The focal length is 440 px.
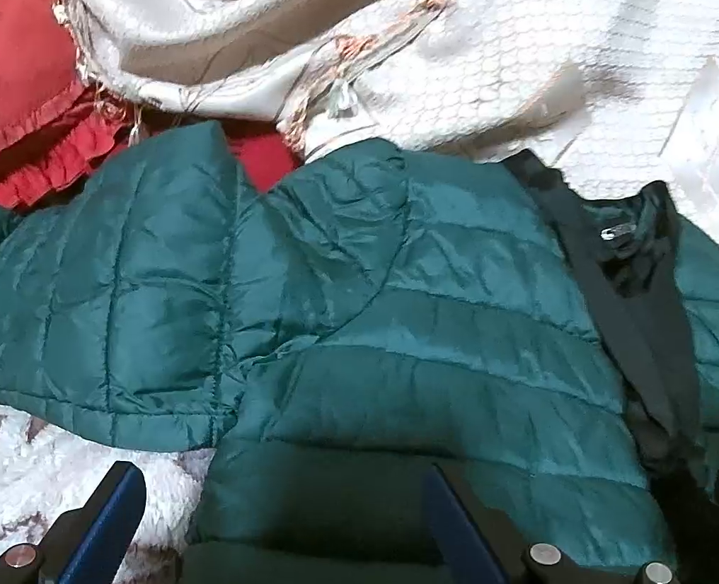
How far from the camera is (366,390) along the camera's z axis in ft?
0.60

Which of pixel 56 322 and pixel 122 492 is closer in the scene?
pixel 122 492

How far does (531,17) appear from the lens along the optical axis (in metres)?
0.28

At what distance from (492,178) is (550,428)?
0.571 feet

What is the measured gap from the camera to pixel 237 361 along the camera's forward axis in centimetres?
18.4

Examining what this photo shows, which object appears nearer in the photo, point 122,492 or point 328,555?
point 122,492

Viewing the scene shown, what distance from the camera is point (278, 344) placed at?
0.19 m

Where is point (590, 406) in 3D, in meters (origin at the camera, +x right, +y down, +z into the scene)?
(0.129, 0.057, 0.208)

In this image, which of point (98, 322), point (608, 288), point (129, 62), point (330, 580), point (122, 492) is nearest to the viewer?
point (122, 492)

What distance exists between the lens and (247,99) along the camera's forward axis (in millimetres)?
320

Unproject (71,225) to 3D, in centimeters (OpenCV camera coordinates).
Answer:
(-15.5, -4.2, 20.0)

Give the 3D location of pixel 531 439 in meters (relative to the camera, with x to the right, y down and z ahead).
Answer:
(0.082, 0.065, 0.183)

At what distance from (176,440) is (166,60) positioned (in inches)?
12.46

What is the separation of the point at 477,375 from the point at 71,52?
0.42m

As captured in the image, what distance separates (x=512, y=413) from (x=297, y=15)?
33.8 centimetres

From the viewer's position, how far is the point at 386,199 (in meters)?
0.27

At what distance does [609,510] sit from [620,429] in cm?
5.8

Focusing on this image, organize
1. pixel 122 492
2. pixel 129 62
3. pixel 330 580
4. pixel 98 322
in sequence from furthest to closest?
pixel 129 62 → pixel 98 322 → pixel 330 580 → pixel 122 492

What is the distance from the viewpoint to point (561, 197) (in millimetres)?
281

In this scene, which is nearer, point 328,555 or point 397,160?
point 328,555

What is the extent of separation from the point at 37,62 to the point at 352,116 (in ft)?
0.95

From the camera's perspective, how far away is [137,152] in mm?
211

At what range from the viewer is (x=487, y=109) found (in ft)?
0.99
